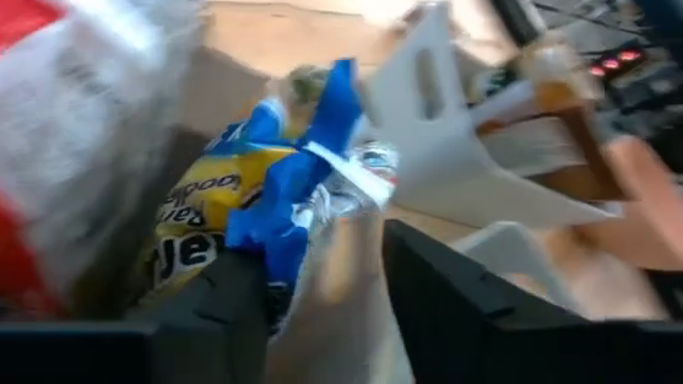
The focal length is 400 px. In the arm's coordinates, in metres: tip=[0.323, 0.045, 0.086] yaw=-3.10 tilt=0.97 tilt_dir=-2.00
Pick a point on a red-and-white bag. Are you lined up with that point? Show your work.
Red-and-white bag: at (33, 102)
Going straight down, the gripper lands at: (330, 236)
Error right in the picture ~ -0.074 m
Error up in the picture ~ 0.007 m
Picture right, in the arm's axes = (cos(yaw), sin(yaw)) = (cos(-3.10), sin(-3.10)) = (-0.999, -0.042)
Picture up, in the arm's axes = (-sin(yaw), cos(yaw)) = (0.042, -0.999)
Move = error right * picture right + error up * picture up = -0.074 * (-0.999, -0.042) + 0.007 * (0.042, -0.999) = (0.074, -0.004) m
New position = tip + move = (0.323, 0.045) + (0.074, -0.004) = (0.397, 0.041) m
Length of the move = sqrt(0.074**2 + (-0.004)**2) = 0.074 m
Lined up (within 0.02 m)? 0.074 >= 0.02, so no
